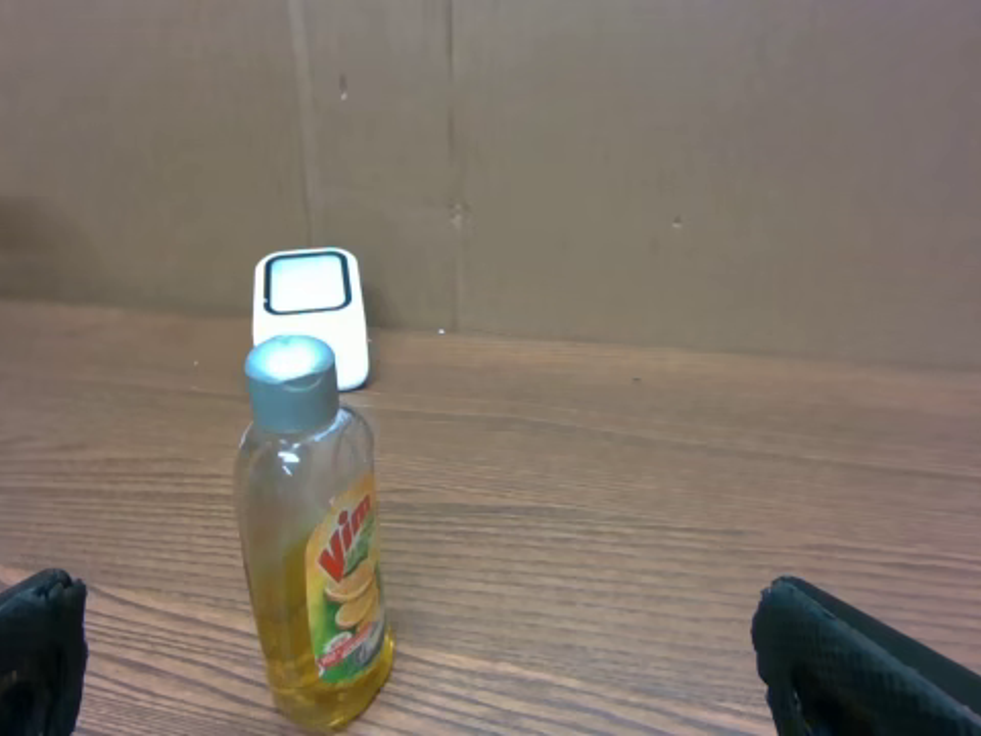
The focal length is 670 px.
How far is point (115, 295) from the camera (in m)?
0.755
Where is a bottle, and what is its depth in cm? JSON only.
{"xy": [307, 499], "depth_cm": 23.4}
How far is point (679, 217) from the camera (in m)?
0.559
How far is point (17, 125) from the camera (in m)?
0.696
